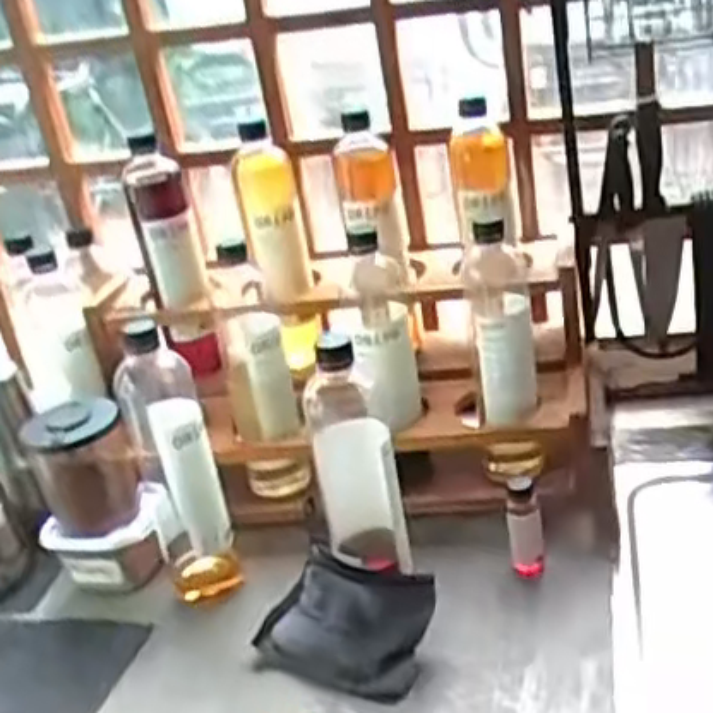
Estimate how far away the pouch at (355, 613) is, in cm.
85.8
